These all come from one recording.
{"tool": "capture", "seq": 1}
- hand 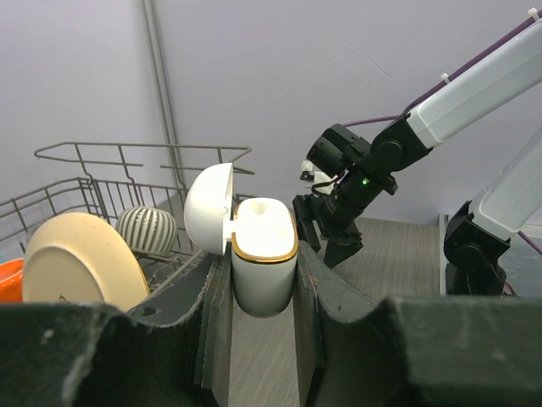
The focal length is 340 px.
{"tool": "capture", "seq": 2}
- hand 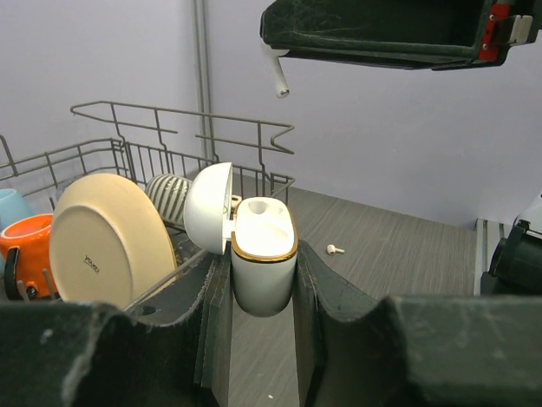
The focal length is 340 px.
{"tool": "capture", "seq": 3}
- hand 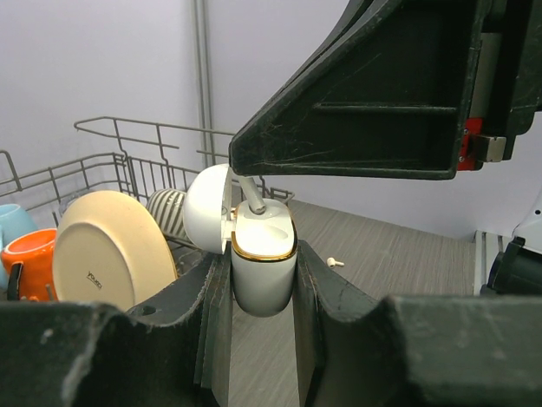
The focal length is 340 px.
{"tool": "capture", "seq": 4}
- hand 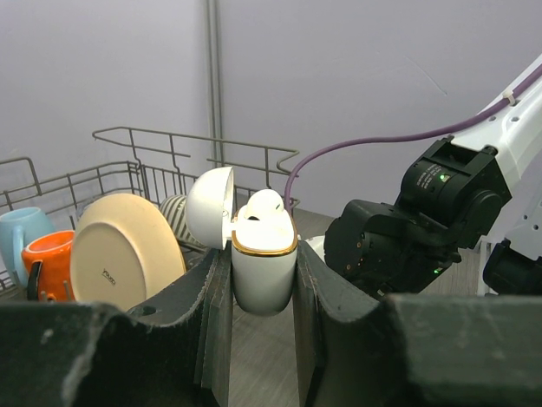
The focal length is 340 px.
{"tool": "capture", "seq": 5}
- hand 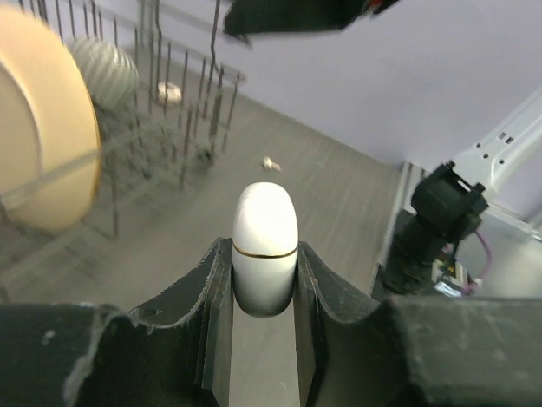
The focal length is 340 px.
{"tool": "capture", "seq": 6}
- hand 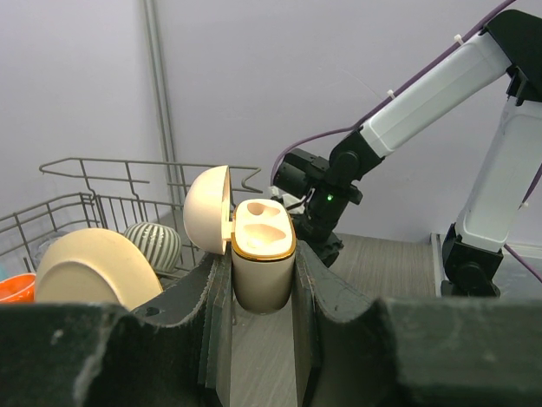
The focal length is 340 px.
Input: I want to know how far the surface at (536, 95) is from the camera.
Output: 37.6 centimetres.
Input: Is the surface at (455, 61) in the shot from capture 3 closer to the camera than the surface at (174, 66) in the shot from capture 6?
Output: Yes.
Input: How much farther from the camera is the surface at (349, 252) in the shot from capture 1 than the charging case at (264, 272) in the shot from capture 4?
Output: 46.0 centimetres.
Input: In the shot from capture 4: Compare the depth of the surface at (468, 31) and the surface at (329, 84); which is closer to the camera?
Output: The surface at (468, 31).
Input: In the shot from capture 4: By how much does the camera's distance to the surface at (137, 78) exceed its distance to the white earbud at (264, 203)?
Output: 61.6 centimetres.
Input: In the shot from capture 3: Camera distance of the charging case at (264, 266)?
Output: 10.7 centimetres.
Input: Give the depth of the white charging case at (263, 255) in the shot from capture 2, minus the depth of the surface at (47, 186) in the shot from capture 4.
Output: -52.8 centimetres.
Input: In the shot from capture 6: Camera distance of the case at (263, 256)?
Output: 11.0 centimetres.
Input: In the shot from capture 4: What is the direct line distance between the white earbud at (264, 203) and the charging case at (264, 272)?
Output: 3.3 centimetres.
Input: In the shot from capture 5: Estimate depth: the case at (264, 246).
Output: 10.8 centimetres.
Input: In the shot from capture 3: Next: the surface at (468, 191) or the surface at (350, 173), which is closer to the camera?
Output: The surface at (350, 173).
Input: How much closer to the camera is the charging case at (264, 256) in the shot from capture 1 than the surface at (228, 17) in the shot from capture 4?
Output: 76.9 centimetres.
